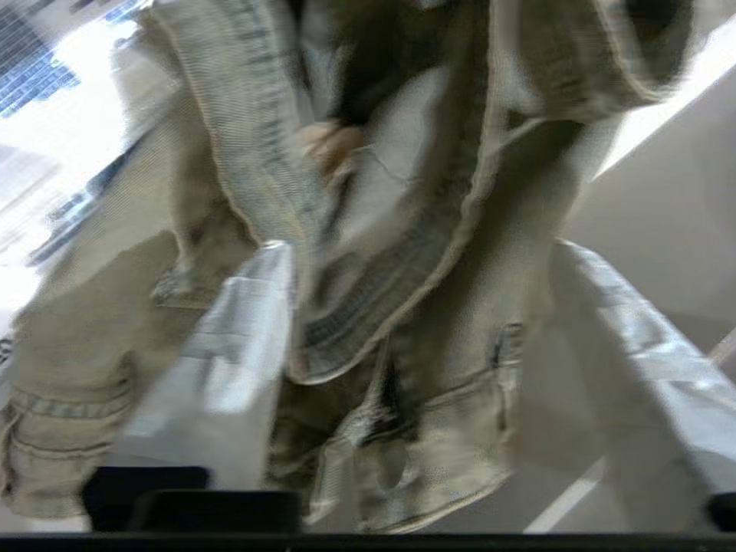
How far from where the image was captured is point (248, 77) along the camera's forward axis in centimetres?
15.7

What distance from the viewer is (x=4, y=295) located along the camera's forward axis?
208 millimetres

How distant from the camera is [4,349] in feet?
0.702

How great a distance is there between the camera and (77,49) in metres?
0.198

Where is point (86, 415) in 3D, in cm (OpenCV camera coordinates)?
(-12.8, 6.3, 22.7)

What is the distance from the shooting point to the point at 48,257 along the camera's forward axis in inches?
8.18

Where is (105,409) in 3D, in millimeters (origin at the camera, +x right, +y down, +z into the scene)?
(-118, 60, 224)

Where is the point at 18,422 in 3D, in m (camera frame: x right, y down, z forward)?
(-0.155, 0.065, 0.222)

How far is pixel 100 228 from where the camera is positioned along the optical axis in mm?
202

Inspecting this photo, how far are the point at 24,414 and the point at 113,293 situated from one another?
6.8cm

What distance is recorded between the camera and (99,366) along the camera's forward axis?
224 millimetres

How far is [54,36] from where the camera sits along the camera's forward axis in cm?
19.5

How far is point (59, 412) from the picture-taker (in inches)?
8.80

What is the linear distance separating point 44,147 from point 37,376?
9.9 centimetres
